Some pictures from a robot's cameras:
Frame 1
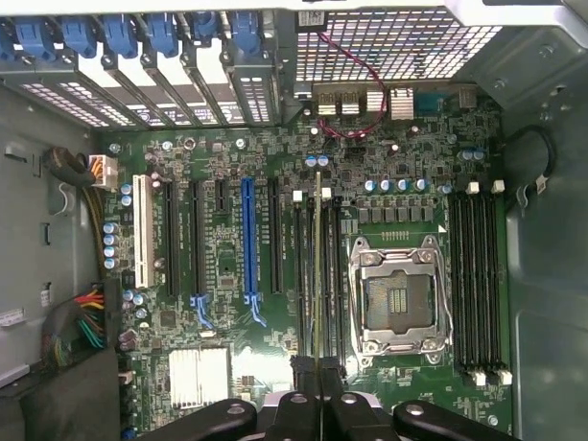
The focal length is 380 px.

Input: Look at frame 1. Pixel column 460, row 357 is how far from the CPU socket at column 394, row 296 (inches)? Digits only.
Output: 2.8
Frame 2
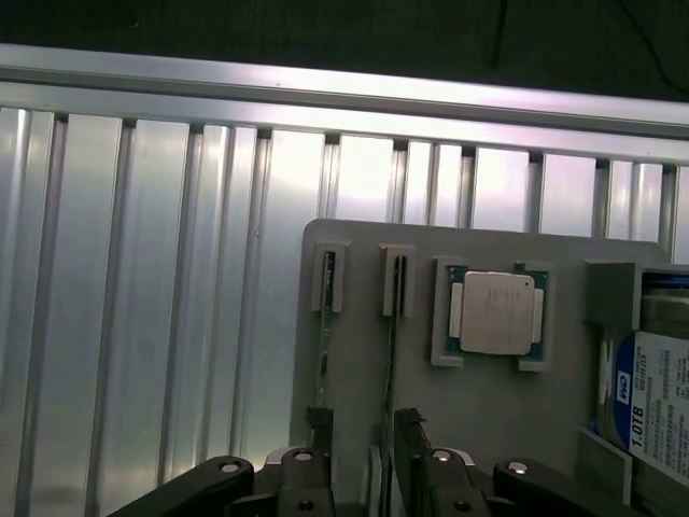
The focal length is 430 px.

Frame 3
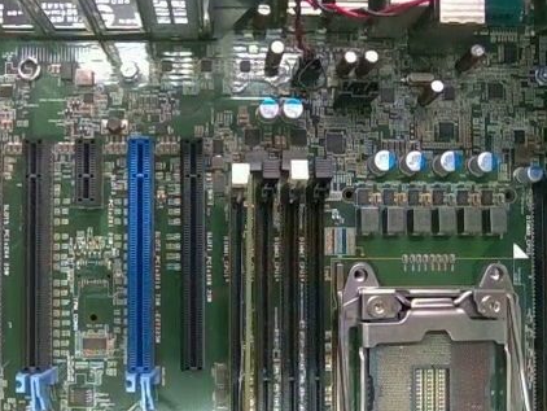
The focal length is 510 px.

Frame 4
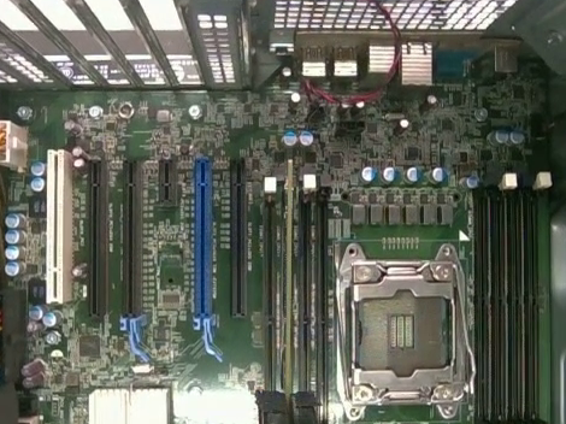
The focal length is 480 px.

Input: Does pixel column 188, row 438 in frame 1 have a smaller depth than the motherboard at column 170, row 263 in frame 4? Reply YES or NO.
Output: YES
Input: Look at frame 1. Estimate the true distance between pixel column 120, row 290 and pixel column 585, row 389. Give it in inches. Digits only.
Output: 12.8
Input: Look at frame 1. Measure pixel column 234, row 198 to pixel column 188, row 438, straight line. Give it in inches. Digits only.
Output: 9.0
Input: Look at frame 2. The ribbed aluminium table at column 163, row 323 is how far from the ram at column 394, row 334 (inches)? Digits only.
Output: 5.2
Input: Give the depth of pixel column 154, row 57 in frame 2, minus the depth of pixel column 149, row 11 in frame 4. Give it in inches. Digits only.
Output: 2.3
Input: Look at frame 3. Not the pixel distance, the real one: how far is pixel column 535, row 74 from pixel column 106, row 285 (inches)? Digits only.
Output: 7.8
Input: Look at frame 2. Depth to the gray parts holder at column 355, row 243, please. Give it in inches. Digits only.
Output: 9.4
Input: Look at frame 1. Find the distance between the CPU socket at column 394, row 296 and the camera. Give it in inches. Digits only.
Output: 11.7
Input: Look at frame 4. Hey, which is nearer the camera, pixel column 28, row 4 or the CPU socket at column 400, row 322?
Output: pixel column 28, row 4
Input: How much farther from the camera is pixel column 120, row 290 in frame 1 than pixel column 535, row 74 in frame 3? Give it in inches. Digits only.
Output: 2.5
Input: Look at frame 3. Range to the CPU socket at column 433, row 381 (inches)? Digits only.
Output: 8.1
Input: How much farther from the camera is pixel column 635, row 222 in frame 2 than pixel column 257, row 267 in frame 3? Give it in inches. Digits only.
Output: 1.7
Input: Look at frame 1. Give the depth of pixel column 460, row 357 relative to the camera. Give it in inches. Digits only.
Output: 11.6
